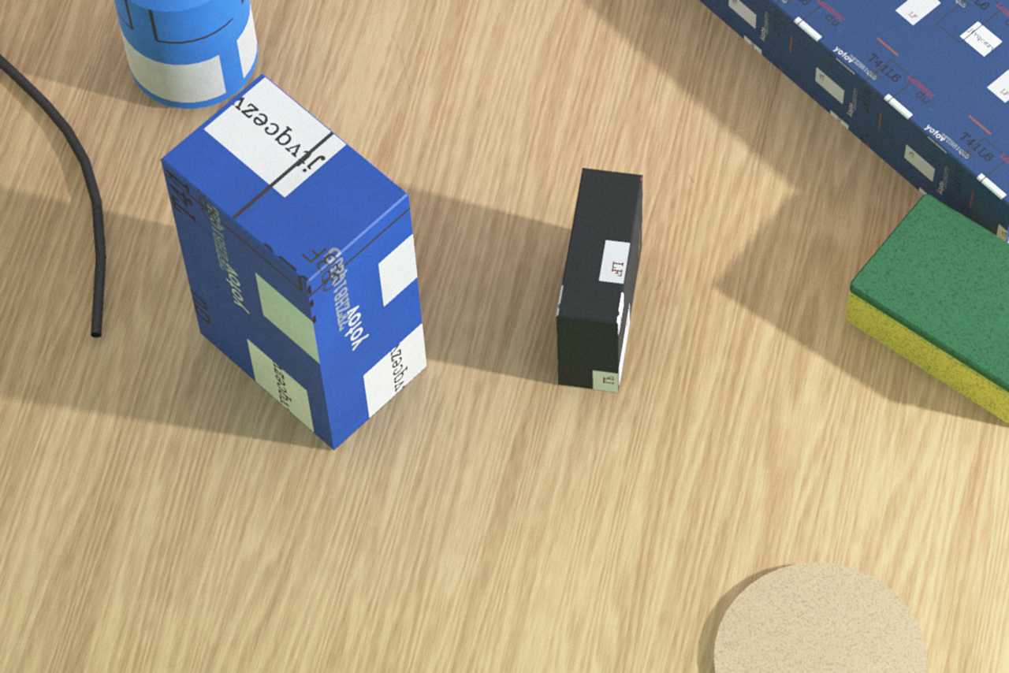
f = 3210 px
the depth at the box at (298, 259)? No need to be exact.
1.4 meters.
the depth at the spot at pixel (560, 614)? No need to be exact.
1.5 meters.
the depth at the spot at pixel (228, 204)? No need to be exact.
1.4 meters.
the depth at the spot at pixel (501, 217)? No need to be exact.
1.6 meters.
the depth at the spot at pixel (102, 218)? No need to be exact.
1.6 meters.
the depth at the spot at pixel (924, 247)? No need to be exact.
1.5 meters.
